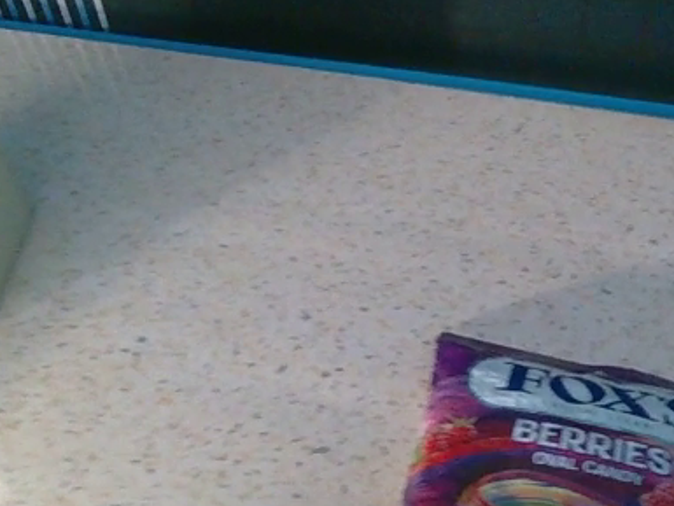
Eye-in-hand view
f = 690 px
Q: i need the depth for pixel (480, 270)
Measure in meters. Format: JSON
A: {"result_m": 0.341}
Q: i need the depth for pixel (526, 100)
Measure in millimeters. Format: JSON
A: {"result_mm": 449}
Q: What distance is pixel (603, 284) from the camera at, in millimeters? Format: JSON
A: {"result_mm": 325}
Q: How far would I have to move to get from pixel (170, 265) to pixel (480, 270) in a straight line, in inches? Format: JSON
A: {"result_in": 6.3}
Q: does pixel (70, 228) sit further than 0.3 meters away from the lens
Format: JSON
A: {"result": true}
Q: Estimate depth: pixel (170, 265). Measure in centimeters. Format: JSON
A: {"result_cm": 36.6}
